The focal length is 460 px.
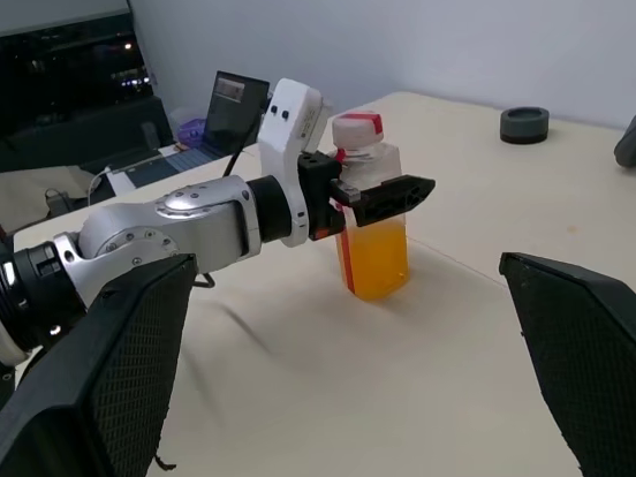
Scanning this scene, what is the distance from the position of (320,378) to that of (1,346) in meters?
0.205

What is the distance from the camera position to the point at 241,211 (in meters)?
0.310

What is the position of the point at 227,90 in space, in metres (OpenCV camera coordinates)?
(-0.214, -0.349, 1.047)

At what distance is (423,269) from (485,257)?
0.192ft

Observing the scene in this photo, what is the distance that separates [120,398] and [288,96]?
27.1cm

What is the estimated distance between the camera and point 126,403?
0.065 m

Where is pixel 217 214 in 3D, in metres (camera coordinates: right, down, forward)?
(-0.067, -0.016, 0.298)

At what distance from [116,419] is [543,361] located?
0.249 feet

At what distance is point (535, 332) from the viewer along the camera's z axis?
0.300 ft

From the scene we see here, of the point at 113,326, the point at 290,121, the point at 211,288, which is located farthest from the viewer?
the point at 211,288

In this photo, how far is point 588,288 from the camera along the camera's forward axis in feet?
0.246

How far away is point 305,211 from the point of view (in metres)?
0.332

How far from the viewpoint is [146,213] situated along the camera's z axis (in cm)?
28.1

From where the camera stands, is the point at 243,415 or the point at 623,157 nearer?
the point at 243,415

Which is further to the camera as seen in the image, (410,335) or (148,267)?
(410,335)

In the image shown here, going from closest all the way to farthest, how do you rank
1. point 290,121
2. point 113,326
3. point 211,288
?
point 113,326
point 290,121
point 211,288

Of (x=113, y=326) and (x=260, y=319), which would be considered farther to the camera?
(x=260, y=319)

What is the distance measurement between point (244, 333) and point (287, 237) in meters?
0.099

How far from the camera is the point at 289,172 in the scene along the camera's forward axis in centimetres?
31.7

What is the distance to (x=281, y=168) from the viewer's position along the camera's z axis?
1.039 ft

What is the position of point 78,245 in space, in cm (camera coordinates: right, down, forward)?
(-14.7, 0.5, 27.1)

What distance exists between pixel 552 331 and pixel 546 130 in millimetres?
616

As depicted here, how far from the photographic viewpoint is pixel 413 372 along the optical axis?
33.1 cm
